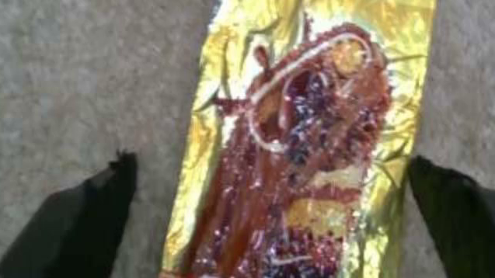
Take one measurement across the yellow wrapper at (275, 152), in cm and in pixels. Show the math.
Actual size ≈ 6.5 cm
Edges: (187, 141), (404, 169)
Size in the image = √((404 − 187)² + (169 − 141)²) = 219 px
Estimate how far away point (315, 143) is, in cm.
11.1
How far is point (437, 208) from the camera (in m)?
0.111
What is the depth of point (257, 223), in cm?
10.5
